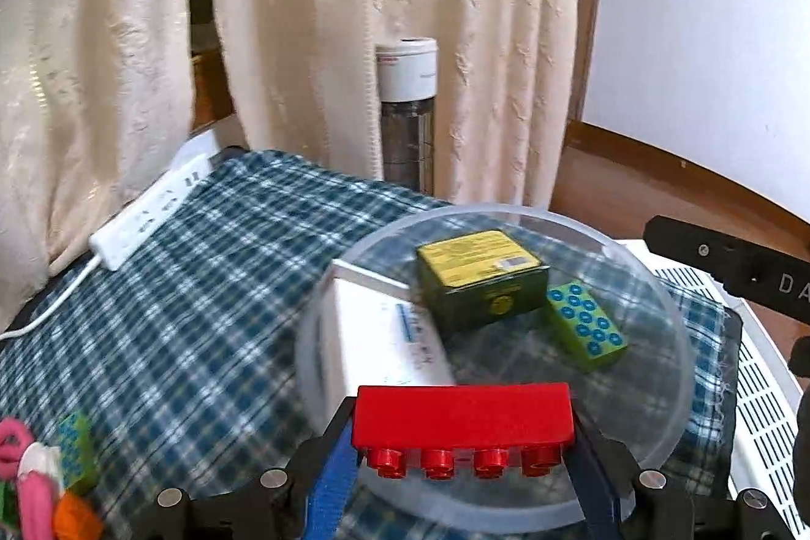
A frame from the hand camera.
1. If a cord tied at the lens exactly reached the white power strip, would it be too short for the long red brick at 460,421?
No.
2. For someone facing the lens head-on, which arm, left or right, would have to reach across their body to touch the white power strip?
Left.
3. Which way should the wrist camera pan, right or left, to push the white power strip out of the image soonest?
Right.
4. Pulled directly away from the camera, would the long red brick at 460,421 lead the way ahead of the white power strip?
No.
